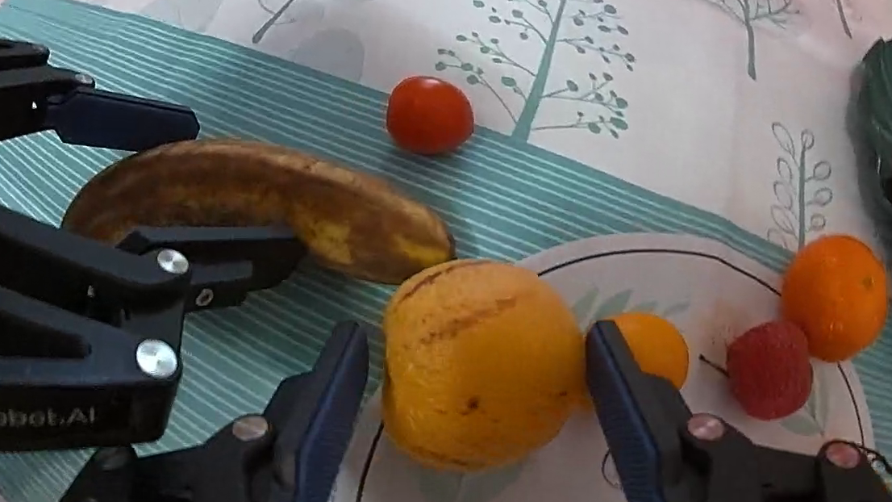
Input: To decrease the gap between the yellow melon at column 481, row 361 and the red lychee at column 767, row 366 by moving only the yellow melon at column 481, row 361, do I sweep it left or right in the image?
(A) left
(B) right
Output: (B)
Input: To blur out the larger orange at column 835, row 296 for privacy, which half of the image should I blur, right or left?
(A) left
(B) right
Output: (B)
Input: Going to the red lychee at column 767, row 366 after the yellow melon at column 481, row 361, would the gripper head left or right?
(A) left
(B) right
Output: (B)
